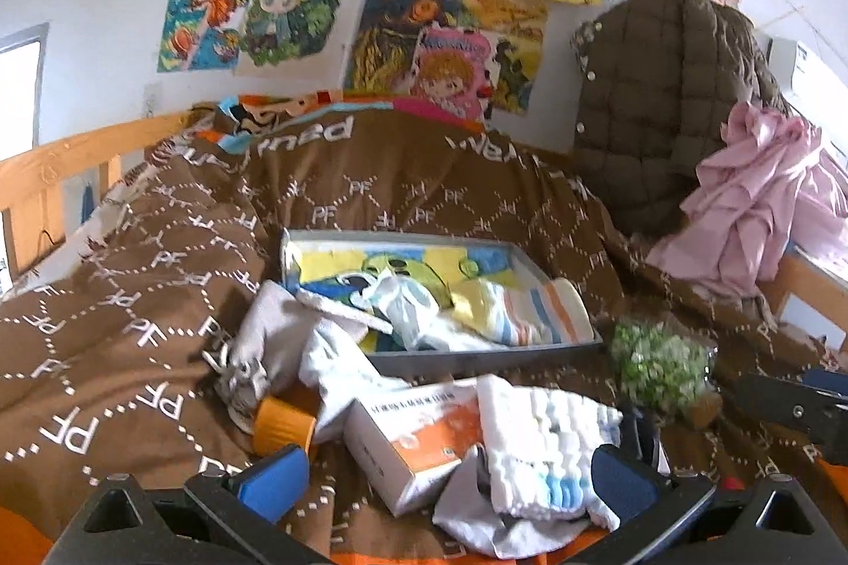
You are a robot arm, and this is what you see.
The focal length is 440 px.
Compared to 0.06 meters, is the orange-and-white cardboard box wider?
[1] No [2] Yes
[2]
Measure the brown patterned bedspread seen at (91, 371) to the grey-white garment seen at (466, 513), straight line.
[1] 0.262 meters [2] 0.515 meters [3] 1.990 meters [4] 1.012 meters
[1]
